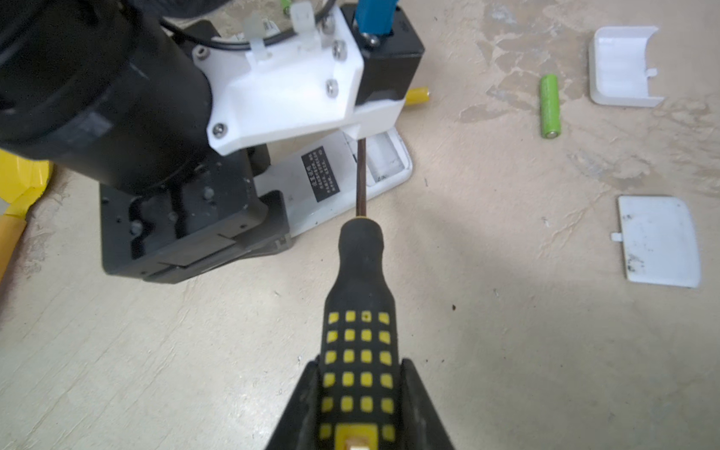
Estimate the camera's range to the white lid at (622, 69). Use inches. 7.8 inches.
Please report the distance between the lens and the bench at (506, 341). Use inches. 6.7 inches.
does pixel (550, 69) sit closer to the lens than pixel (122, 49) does No.
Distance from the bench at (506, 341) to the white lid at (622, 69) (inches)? 7.5 inches.
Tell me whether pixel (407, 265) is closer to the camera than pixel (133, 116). No.
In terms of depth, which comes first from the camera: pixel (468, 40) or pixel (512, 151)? Pixel (512, 151).
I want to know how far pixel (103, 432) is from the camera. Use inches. 7.8 inches.
